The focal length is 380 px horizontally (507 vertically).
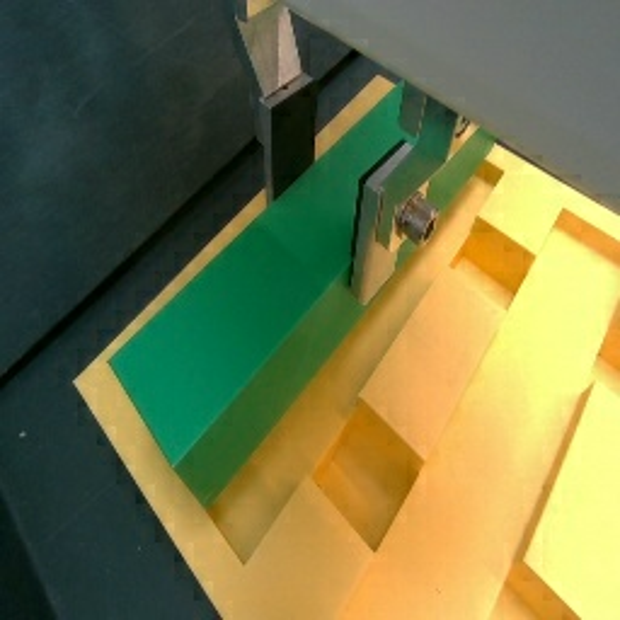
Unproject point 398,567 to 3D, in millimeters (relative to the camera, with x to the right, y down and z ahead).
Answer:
(35, 71, 140)

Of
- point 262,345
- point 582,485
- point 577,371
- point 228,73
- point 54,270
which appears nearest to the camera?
point 262,345

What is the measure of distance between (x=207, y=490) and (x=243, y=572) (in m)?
0.030

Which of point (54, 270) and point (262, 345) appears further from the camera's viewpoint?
point (54, 270)

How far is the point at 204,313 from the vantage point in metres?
0.121

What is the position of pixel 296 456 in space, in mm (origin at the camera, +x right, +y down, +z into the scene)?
(-3, 46, 161)

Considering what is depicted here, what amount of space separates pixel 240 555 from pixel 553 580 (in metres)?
0.111

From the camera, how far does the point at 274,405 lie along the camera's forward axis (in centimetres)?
13.4

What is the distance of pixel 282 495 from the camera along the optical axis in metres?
0.154

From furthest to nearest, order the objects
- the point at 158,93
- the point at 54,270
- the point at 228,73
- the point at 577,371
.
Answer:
the point at 228,73 → the point at 158,93 → the point at 54,270 → the point at 577,371

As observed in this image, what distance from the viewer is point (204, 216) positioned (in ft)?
0.924

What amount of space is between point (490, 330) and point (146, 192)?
0.225 metres

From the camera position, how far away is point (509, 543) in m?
0.143

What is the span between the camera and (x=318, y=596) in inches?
5.12

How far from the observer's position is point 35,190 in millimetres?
229

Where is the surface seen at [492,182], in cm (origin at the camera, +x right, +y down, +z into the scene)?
(11.1, -5.7, 22.0)

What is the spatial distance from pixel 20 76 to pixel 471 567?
302mm

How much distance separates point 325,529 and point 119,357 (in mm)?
85

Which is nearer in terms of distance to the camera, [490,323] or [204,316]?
[204,316]

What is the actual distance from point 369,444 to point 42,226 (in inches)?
8.56

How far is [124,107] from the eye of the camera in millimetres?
253

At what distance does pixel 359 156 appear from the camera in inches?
6.10

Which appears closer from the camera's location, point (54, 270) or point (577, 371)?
point (577, 371)
